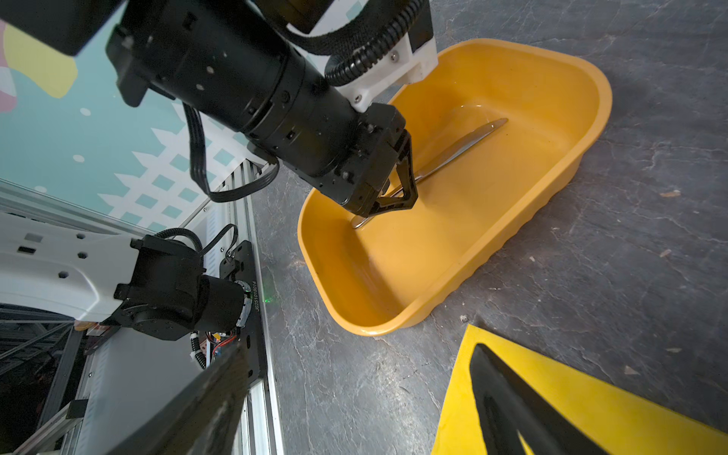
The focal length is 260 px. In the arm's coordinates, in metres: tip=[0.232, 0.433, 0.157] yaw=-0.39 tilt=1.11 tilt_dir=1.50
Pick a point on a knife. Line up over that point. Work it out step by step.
Knife: pixel (456, 149)
Where the gripper would land: (450, 372)
Error right in the image ~ 0.045 m
Error up in the image ~ 0.189 m
Image right, in the arm's axes = (cos(yaw), sin(yaw)) = (cos(-0.39), sin(-0.39)) = (0.925, -0.380)
Image up, in the arm's axes = (-sin(yaw), cos(yaw)) = (0.380, 0.925)
Move = error right * image right + error up * image up = 0.045 * (0.925, -0.380) + 0.189 * (0.380, 0.925) = (0.113, 0.158) m
Target = tip + move = (0.232, 0.433) + (0.113, 0.158) = (0.345, 0.591) m
Distance to move = sqrt(0.113**2 + 0.158**2) = 0.194 m
Lined up to begin with (within 0.02 m)? 0.194 >= 0.02, so no
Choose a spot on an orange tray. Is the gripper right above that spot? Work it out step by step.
Orange tray: pixel (385, 269)
Where the gripper would land: (450, 372)
Error right in the image ~ -0.049 m
Error up in the image ~ 0.088 m
Image right, in the arm's axes = (cos(yaw), sin(yaw)) = (cos(-0.39), sin(-0.39)) = (0.925, -0.380)
Image up, in the arm's axes = (-sin(yaw), cos(yaw)) = (0.380, 0.925)
Move = error right * image right + error up * image up = -0.049 * (0.925, -0.380) + 0.088 * (0.380, 0.925) = (-0.012, 0.100) m
Target = tip + move = (0.232, 0.433) + (-0.012, 0.100) = (0.220, 0.533) m
Distance to move = sqrt((-0.012)**2 + 0.100**2) = 0.101 m
Lined up (within 0.02 m)? 0.101 >= 0.02, so no
